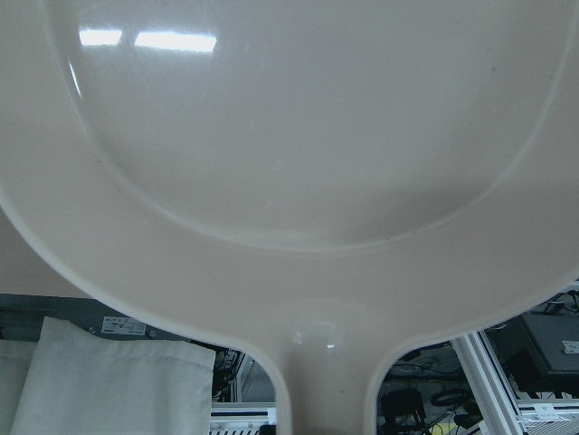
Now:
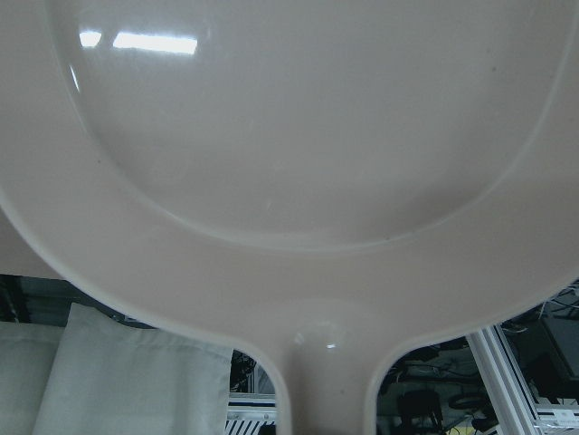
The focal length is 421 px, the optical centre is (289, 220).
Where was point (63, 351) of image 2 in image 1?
[36, 367]
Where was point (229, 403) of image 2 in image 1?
[212, 414]
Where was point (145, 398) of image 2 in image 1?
[124, 412]
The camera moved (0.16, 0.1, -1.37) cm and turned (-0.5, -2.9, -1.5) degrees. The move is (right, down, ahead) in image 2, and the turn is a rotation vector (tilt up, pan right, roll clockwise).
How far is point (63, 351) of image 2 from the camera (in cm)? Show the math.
Match in image 1: (36, 367)
Lens distortion: small
With the camera's turn undone = (36, 367) rotated by (0.5, 2.9, 1.5) degrees = (61, 353)
Shift in x = 61 - 63 = -2 px, too small to triangulate
Depth by eye ~ 94.4 cm
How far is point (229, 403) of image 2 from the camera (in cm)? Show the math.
Match in image 1: (212, 414)
Lens distortion: small
With the camera's turn undone = (212, 414) rotated by (0.5, 2.9, 1.5) degrees = (229, 406)
Shift in y = 406 - 403 = 3 px, too small to triangulate
Depth by eye ~ 101.5 cm
